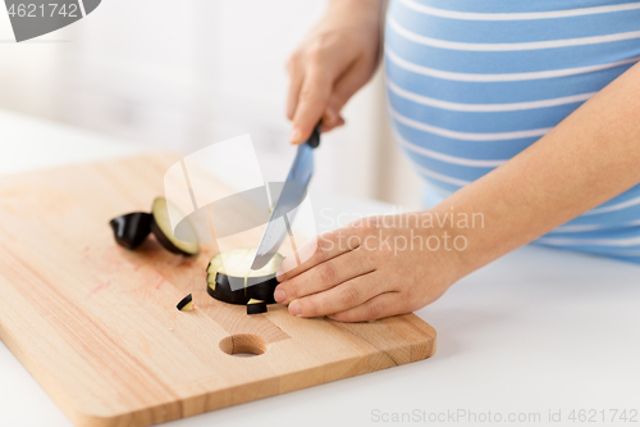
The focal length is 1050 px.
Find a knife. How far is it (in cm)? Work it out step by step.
Position in the image: (288, 201)
Edges: (259, 268), (319, 125)
Apparent size = √((319 - 259)² + (268 - 125)²) = 155 px
True size ≈ 15.5 cm
Depth = focal length · true size / apparent size = 1050 · 15.5 / 155 = 105.0 cm
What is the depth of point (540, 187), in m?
0.929
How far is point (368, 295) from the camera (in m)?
0.917
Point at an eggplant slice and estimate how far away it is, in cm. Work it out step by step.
Position in the image: (236, 276)
Edges: (206, 275), (277, 281)
Apparent size = √((277 - 206)² + (281 - 275)²) = 71 px
True size ≈ 6.4 cm
Depth = focal length · true size / apparent size = 1050 · 6.4 / 71 = 94.6 cm
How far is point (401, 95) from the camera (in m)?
1.119
